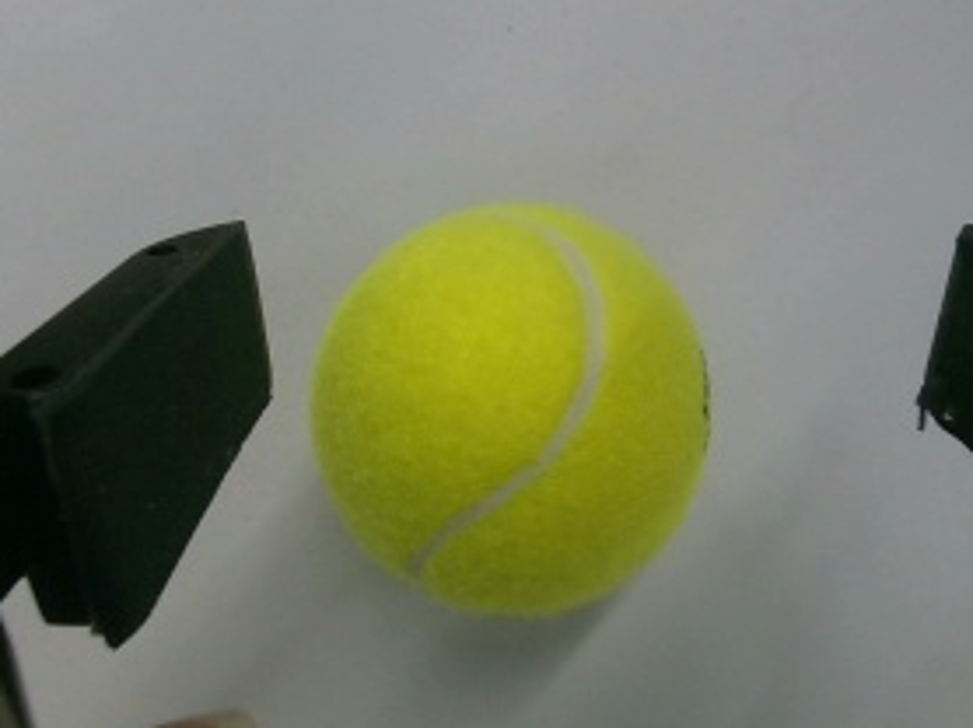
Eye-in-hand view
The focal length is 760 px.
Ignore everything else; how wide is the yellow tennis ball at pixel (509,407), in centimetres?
5.8
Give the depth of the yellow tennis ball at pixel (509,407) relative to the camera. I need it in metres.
0.098
